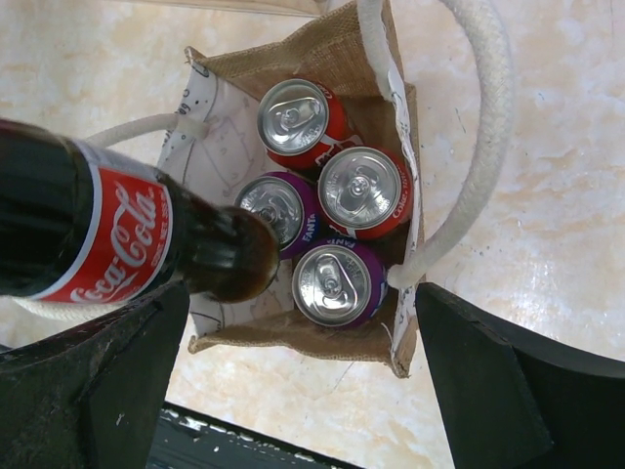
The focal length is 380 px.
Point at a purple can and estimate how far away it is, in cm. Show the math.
Location: (278, 195)
Endpoints: (259, 177), (311, 240)
Span in the image = √((311 − 259)² + (240 − 177)²) = 82 px
Physical span ≈ 5.8 cm
Depth = focal length × physical span ÷ span in the image = 380 × 5.8 ÷ 82 = 26.9 cm
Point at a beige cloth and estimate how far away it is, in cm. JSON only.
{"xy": [324, 53], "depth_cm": 25.1}
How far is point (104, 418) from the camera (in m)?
0.089
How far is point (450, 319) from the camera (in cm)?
11.5
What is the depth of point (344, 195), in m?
0.251
